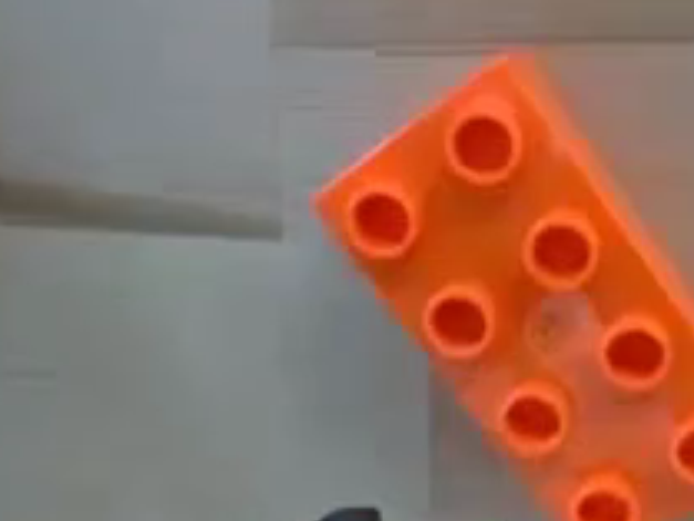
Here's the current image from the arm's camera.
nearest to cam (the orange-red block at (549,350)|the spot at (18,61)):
The orange-red block at (549,350).
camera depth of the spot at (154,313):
17.8 centimetres.
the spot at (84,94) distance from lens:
17.2 centimetres.
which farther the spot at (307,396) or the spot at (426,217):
The spot at (307,396).
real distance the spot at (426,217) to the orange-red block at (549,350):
2.4 centimetres.
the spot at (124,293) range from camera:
17.9 centimetres.
